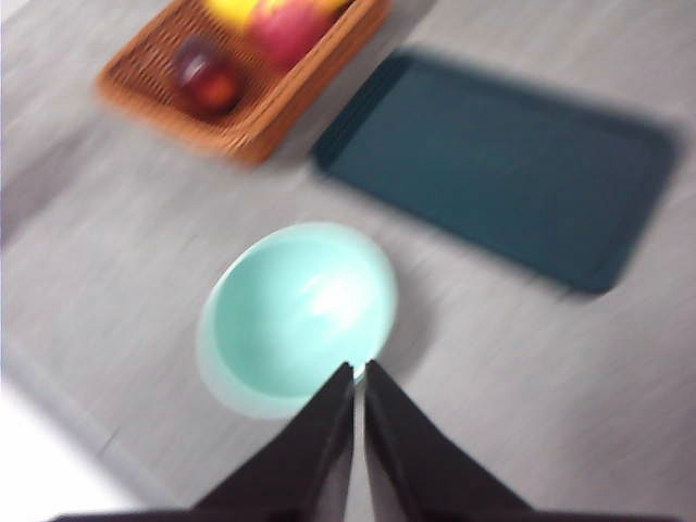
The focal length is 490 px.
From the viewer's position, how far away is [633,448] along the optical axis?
286 mm

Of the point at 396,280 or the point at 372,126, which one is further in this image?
the point at 372,126

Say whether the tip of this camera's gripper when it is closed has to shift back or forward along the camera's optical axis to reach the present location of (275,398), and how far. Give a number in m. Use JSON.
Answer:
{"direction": "forward", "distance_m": 0.176}

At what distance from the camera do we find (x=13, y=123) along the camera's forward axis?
0.543 meters

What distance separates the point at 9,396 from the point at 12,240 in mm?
154

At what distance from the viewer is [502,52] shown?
460mm

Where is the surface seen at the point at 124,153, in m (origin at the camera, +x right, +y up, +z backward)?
(-0.229, 0.105, -0.487)

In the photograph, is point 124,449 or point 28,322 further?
point 28,322

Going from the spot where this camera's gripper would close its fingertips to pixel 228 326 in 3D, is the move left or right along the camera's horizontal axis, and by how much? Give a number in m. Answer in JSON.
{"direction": "left", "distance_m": 0.086}

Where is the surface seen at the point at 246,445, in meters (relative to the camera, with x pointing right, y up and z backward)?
(-0.073, -0.123, -0.326)

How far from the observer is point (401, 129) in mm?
434

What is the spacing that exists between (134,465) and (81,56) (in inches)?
19.20

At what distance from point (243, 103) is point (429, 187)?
0.689 ft

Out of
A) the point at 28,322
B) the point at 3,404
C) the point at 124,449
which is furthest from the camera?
the point at 28,322

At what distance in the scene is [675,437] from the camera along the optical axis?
0.284m

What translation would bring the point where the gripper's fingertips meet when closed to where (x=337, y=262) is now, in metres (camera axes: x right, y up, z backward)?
(-0.014, 0.028, -0.221)

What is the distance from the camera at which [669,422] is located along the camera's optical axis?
0.289 meters

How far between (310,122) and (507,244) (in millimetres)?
219

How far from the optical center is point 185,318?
382mm

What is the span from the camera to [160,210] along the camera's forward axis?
1.449 ft

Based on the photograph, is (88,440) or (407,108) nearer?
(88,440)

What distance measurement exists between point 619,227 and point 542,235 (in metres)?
0.052

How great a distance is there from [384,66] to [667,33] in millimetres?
253

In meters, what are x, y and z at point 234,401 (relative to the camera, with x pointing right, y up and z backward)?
(-0.085, -0.099, -0.342)

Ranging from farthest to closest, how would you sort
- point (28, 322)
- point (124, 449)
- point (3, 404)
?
point (28, 322)
point (3, 404)
point (124, 449)

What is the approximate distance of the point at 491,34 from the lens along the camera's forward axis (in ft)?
1.557

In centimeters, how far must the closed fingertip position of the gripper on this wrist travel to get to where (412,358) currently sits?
21.8
